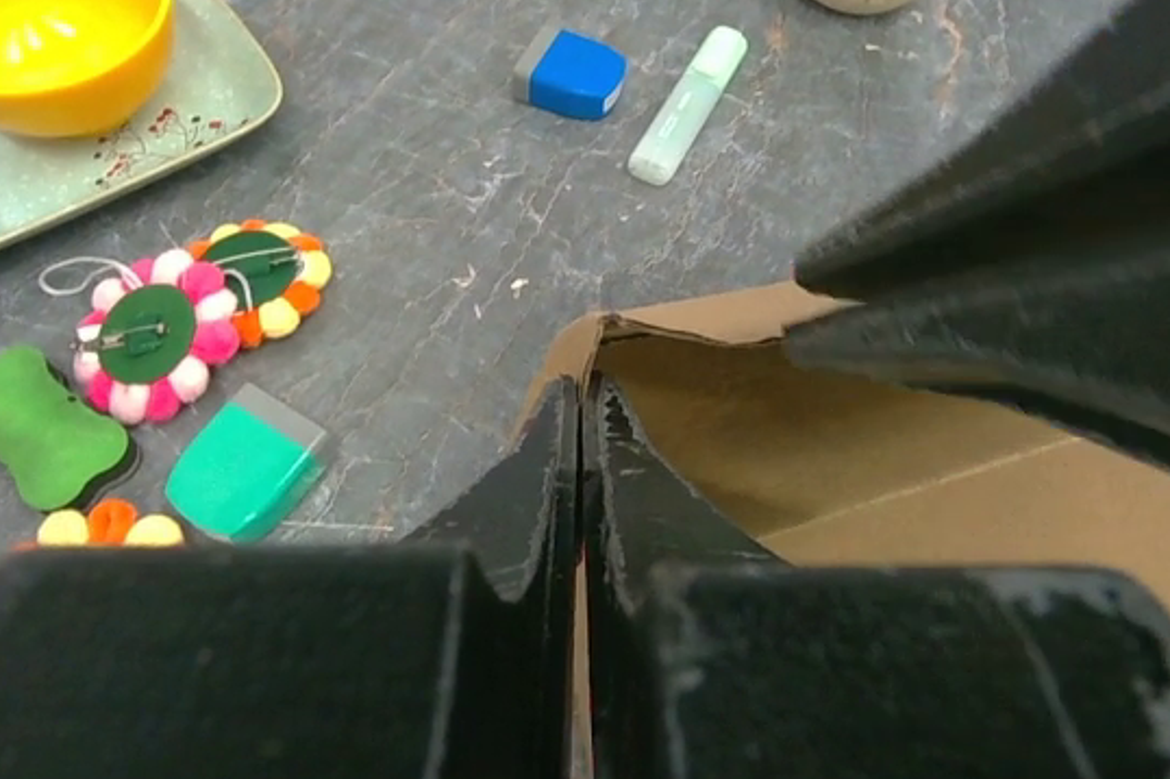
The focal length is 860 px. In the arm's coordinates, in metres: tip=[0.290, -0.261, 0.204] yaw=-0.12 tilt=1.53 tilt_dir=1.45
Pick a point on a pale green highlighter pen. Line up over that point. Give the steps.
Pale green highlighter pen: pixel (690, 105)
Spot straight below the gripper: (583, 398)
Error right in the picture ≈ 0.057 m
Error up in the picture ≈ 0.269 m
Picture right, in the arm's axes = (cos(yaw), sin(yaw)) = (cos(-0.12), sin(-0.12)) = (0.993, -0.120)
Picture up, in the arm's axes = (-sin(yaw), cos(yaw)) = (0.120, 0.993)
Move = error right * picture right + error up * picture up = 0.057 * (0.993, -0.120) + 0.269 * (0.120, 0.993) = (0.089, 0.260) m
Goal = tip + move = (0.290, -0.261) + (0.089, 0.260) = (0.379, -0.001) m
Distance to move = sqrt(0.089^2 + 0.260^2) = 0.275 m
Already lined up (within 0.02 m)? 0.275 >= 0.02, so no
